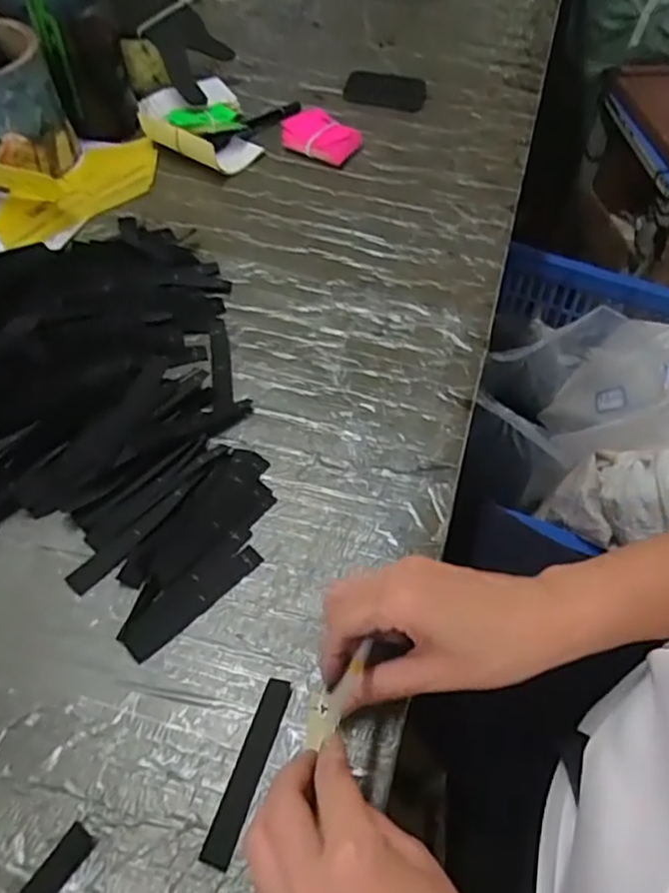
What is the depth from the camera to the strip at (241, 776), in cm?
34.9
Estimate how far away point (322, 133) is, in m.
0.662
